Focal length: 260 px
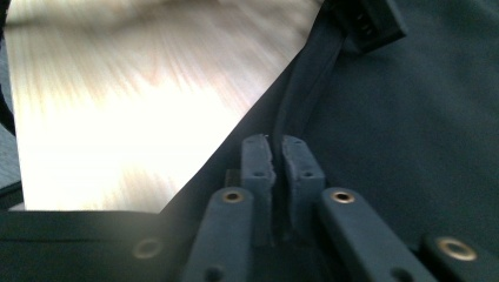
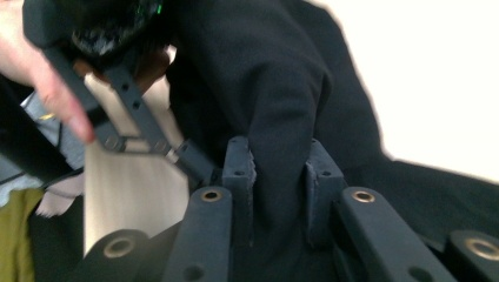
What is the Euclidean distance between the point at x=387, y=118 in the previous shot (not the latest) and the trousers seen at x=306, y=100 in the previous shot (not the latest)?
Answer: 4.1 centimeters
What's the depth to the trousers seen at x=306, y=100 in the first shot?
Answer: 13.2 centimeters
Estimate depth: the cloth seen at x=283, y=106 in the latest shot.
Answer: 9.5 centimeters
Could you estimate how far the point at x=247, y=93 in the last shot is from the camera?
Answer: 11.0 centimeters
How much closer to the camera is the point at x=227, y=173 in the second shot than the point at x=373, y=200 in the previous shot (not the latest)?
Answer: 2.0 centimeters
